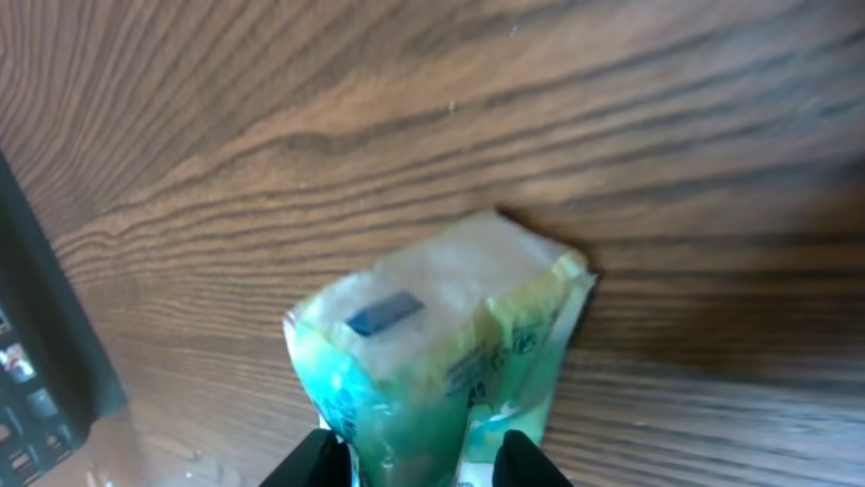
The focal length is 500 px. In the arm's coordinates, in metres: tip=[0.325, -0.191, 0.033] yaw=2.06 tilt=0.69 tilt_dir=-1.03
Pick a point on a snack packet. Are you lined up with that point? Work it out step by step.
Snack packet: at (427, 340)
Spot straight below the gripper: (404, 457)
Gap right in the image ≈ 0.005 m
Gap up in the image ≈ 0.029 m
Image right, in the arm's axes = (cos(yaw), sin(yaw)) = (cos(2.06), sin(2.06)) = (-0.470, 0.883)
Image up, in the arm's axes = (-sin(yaw), cos(yaw)) = (-0.883, -0.470)
Move = gap right * image right + gap up * image up = 0.005 * (-0.470, 0.883) + 0.029 * (-0.883, -0.470) = (-0.028, -0.009) m
New position = tip + move = (0.325, -0.191) + (-0.028, -0.009) = (0.297, -0.200) m
Distance to move = sqrt((-0.028)^2 + (-0.009)^2) = 0.029 m
Lined up (within 0.02 m)? 0.029 >= 0.02, so no
